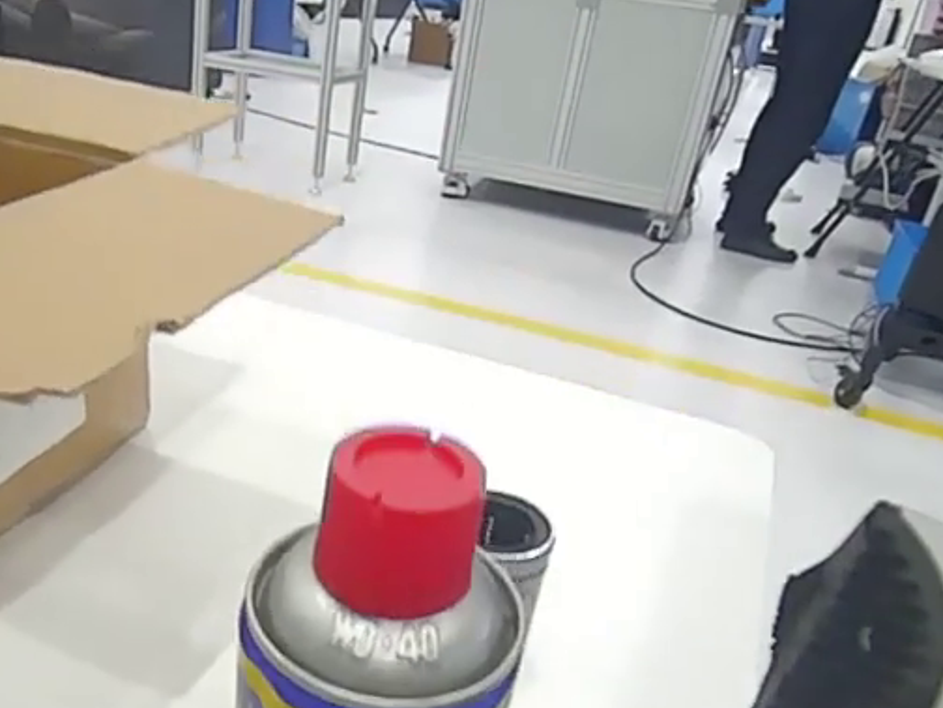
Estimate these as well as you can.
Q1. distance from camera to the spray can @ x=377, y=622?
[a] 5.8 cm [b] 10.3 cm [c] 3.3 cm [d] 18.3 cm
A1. d

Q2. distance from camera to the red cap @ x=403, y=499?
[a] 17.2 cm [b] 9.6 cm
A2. a

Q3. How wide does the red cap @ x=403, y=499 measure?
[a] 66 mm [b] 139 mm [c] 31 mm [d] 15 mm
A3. c

